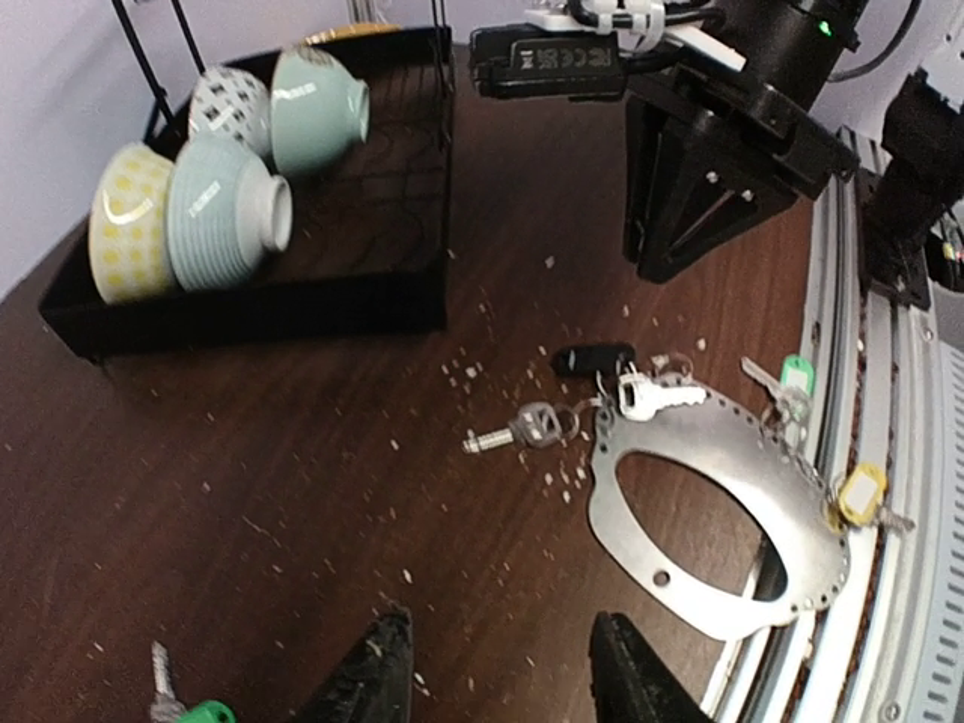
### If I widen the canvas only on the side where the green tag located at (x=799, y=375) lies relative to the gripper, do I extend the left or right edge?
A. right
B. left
A

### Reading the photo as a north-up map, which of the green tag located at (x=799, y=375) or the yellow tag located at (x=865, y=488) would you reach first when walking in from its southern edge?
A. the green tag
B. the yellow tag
B

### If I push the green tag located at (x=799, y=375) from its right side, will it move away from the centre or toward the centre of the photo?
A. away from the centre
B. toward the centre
B

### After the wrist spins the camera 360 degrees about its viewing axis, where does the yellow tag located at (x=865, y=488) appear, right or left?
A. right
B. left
A

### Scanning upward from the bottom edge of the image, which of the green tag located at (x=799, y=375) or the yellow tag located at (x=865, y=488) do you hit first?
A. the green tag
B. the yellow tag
B

